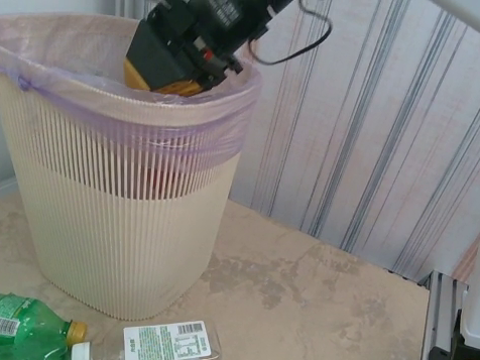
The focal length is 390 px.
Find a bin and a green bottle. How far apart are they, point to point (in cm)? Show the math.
Bin: at (125, 169), depth: about 36.2 cm
Green bottle: at (2, 319), depth: about 40.2 cm
Gap across the image: about 20.6 cm
Depth gap = 40.2 - 36.2 = 4.0 cm
Total distance = sqrt(gap across the image^2 + depth gap^2) = sqrt(20.6^2 + 4.0^2) = 21.0 cm
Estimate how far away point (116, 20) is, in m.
0.501
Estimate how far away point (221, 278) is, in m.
0.611
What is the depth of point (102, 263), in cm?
45.1
